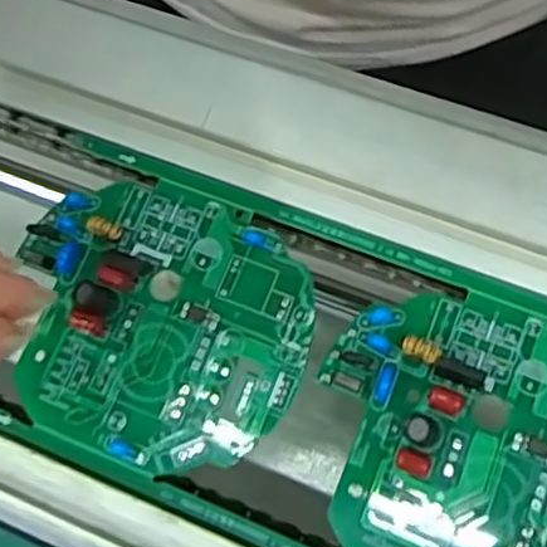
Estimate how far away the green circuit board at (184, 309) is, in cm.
24.0
